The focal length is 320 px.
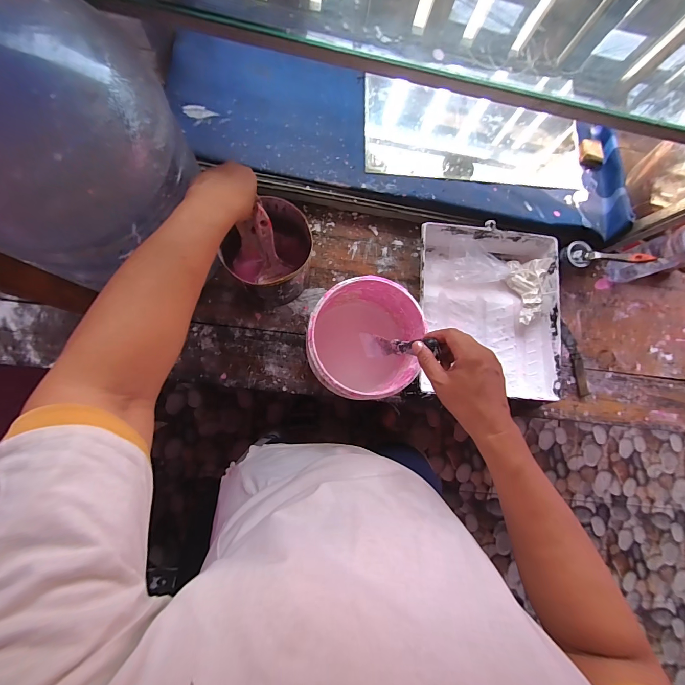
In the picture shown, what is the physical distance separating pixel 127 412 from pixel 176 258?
14.5 cm

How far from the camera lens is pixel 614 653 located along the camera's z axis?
0.950 feet

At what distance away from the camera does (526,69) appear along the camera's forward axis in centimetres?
41.7

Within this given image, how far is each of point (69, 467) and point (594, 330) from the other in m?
0.944

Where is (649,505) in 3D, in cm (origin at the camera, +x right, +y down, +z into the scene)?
(142.5, 75.6, 150.6)

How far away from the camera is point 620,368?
2.467ft

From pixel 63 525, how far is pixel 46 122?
1.036 feet

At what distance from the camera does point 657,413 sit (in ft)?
2.448

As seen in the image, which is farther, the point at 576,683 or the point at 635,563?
the point at 635,563

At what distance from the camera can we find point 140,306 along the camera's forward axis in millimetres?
273

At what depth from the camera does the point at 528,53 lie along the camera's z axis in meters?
0.420

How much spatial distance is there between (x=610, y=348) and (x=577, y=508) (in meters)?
1.104

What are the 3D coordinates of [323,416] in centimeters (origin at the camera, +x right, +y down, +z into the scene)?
(-7.9, 31.3, 137.4)

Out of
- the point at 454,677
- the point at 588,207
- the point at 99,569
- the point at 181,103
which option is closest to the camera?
the point at 99,569

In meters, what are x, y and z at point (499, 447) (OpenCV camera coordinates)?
(0.170, 0.113, 0.352)

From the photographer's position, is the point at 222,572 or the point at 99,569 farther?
the point at 222,572

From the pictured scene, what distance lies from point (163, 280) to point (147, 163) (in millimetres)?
138

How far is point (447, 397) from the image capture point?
1.259ft

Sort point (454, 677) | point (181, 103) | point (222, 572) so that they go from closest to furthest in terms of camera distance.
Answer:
point (454, 677) → point (222, 572) → point (181, 103)

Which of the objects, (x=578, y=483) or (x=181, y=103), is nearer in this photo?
(x=181, y=103)

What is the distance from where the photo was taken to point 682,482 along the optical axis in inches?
60.91

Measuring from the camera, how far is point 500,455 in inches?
13.81

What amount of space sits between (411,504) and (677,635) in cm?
205.4
